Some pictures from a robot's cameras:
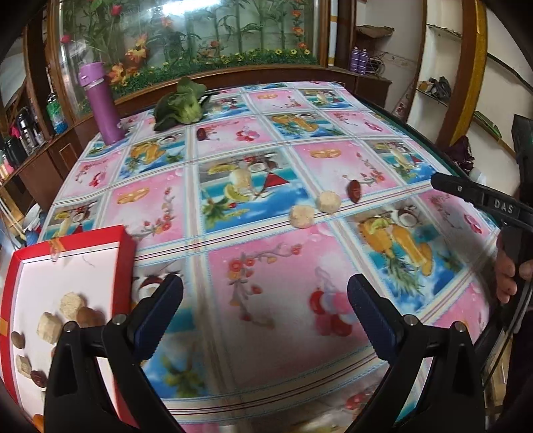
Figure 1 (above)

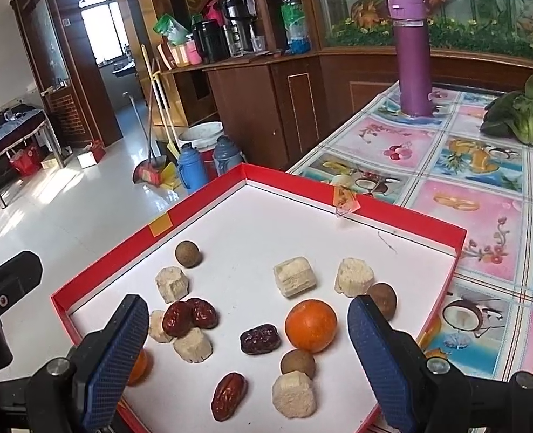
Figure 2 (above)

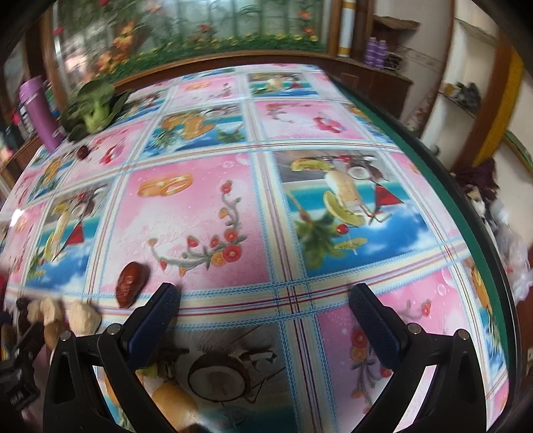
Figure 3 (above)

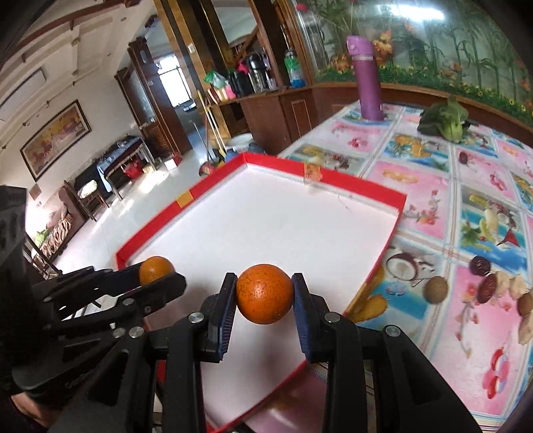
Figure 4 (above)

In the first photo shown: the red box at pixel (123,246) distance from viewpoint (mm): 156
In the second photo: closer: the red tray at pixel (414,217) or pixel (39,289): red tray at pixel (414,217)
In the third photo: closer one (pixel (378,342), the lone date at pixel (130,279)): pixel (378,342)
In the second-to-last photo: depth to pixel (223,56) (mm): 809
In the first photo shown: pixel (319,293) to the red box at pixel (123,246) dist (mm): 179
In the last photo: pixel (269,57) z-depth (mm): 1148
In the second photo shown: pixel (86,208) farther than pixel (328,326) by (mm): 1992
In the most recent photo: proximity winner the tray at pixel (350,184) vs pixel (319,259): pixel (319,259)
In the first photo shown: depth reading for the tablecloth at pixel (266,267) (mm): 176
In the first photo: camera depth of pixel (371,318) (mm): 75
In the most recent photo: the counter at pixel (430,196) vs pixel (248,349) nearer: pixel (248,349)
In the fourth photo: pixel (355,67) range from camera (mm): 346
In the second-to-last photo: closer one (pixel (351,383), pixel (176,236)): pixel (351,383)
